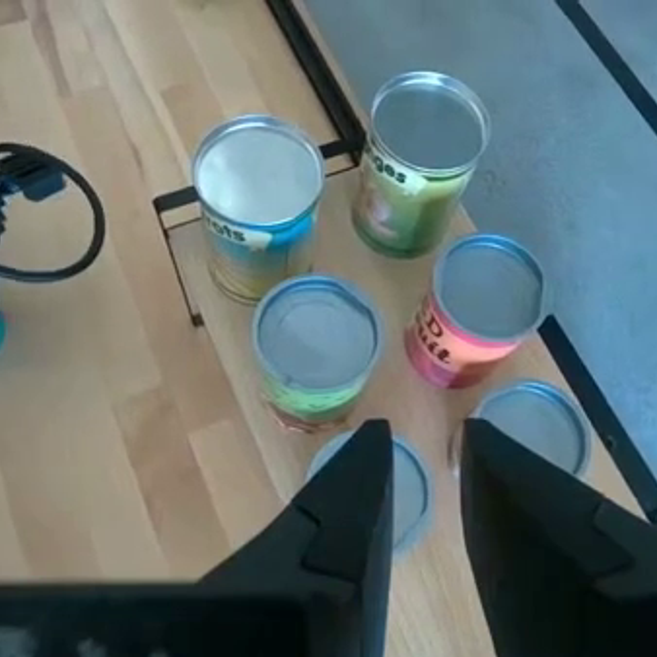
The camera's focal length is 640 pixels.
How much is the width of the small can at (484, 302)? Answer: About 59 millimeters.
How long do you think the small can at (484, 302) is? Answer: About 96 millimeters.
